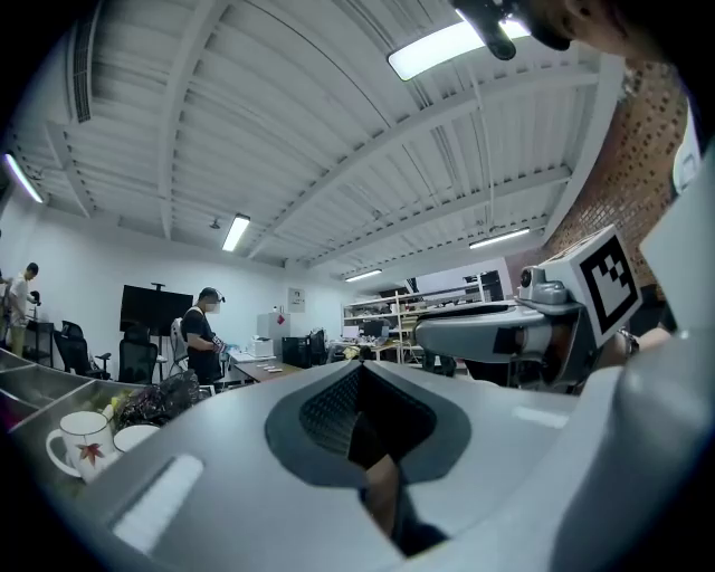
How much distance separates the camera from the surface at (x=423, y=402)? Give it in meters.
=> 0.063
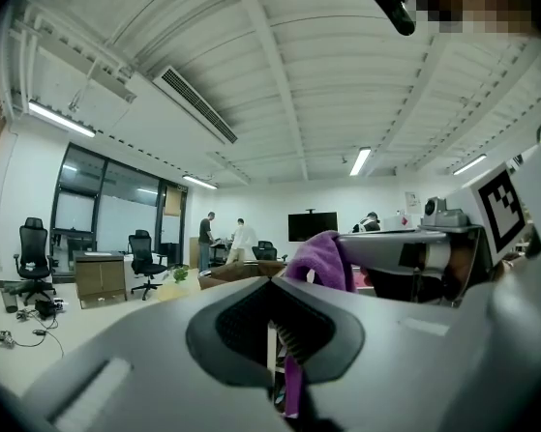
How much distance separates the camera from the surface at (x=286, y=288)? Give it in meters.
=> 0.095
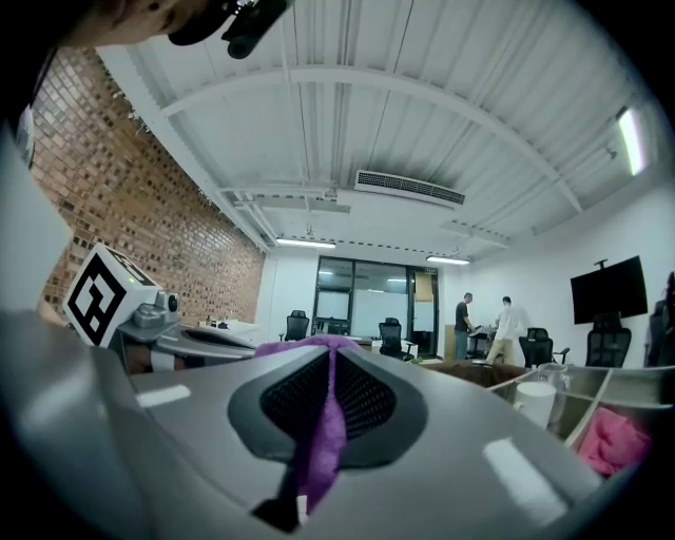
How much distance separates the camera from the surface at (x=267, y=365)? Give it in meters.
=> 0.070
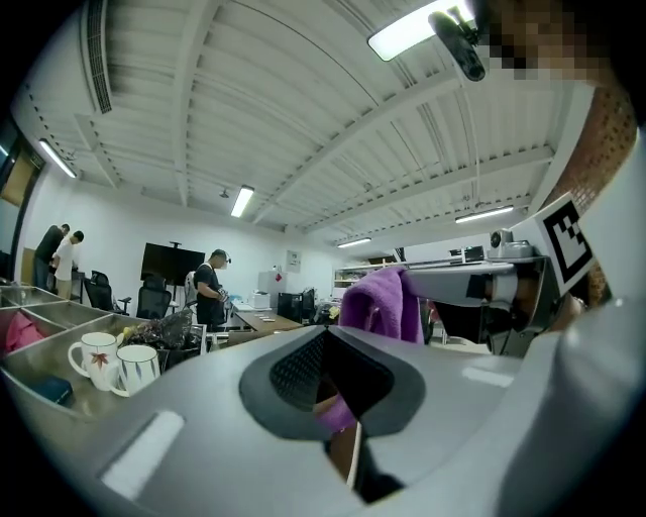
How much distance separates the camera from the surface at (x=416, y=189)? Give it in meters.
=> 2.477
